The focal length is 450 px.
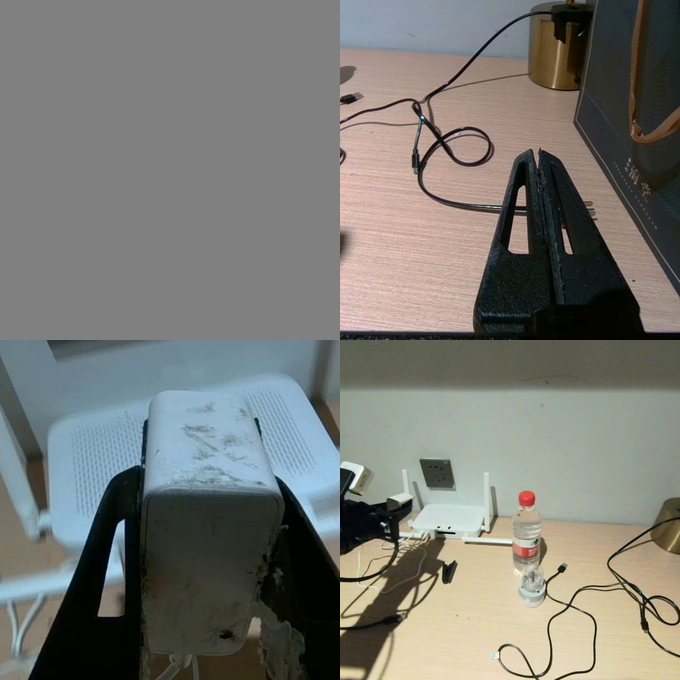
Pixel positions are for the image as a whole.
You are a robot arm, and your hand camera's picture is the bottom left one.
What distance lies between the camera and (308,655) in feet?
0.245

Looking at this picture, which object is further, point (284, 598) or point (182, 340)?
point (182, 340)

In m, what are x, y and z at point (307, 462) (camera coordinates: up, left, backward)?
(0.034, -0.098, -0.321)

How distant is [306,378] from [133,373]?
15.7 centimetres

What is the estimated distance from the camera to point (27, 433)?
369mm

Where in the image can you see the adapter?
[207, 524]

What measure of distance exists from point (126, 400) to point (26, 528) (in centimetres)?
13.5

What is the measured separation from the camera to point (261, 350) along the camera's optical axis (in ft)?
1.210

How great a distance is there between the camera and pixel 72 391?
356 mm

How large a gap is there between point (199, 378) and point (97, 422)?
95 mm

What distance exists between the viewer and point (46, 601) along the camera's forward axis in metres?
0.320

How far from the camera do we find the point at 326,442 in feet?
1.070

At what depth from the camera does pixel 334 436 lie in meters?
0.381

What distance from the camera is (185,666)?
28.1 cm

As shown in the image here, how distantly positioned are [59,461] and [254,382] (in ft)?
0.571

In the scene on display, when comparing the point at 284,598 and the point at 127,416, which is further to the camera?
the point at 127,416

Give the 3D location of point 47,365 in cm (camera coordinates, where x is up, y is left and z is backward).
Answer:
(11.0, 9.3, -33.3)
